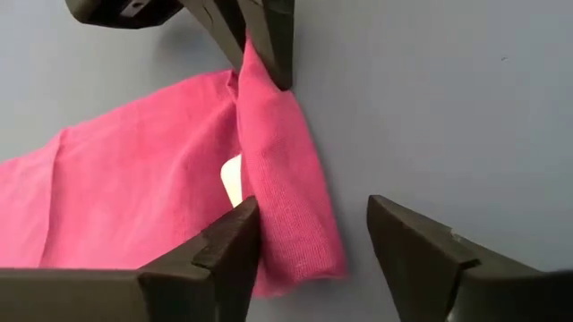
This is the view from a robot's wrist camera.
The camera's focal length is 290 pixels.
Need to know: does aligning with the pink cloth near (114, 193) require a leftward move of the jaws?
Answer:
Yep
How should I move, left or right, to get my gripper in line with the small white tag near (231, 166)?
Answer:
Left
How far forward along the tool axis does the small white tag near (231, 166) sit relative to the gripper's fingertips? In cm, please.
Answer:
Approx. 3cm
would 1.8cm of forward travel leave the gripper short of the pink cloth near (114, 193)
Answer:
Yep
